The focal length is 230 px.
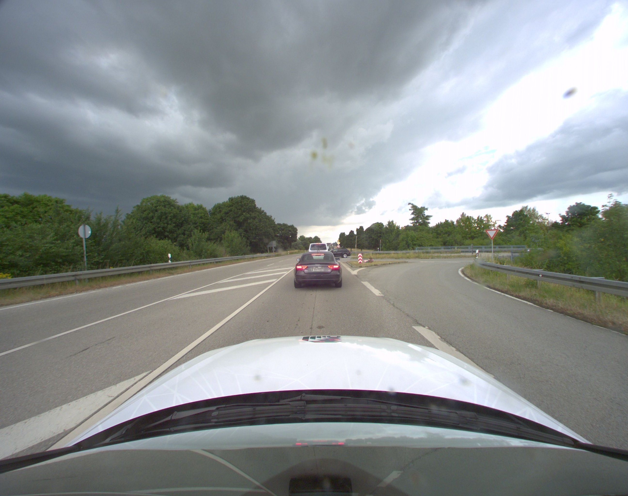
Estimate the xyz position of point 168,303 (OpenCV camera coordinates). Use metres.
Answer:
(-4.21, 1.59, 6.62)

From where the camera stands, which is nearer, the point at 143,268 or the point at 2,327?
the point at 2,327

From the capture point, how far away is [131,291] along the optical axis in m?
8.86

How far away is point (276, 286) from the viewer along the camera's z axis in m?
9.40

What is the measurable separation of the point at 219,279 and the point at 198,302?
17.0ft

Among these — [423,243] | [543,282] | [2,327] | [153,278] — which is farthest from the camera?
[423,243]

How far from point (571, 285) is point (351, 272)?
907 cm

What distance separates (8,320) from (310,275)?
7.26 m

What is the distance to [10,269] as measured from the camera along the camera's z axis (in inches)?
360

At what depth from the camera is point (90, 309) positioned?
6.26 metres

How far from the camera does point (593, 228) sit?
35.6 ft

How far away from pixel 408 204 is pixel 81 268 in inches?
1912

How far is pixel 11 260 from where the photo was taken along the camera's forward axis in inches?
334

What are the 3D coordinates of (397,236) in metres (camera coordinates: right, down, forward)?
(18.12, -2.37, 54.00)

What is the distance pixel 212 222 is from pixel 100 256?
33265 millimetres

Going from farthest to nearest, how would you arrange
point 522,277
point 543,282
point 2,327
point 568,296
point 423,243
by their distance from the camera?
point 423,243, point 522,277, point 543,282, point 568,296, point 2,327

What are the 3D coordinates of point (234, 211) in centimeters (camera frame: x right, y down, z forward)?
(-1549, -637, 4354)

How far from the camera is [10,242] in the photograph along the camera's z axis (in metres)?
9.26

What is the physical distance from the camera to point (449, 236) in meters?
56.2

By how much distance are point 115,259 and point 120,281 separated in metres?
2.24

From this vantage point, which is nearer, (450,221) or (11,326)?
(11,326)

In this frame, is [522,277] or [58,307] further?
[522,277]

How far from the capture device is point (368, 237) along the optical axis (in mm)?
72612
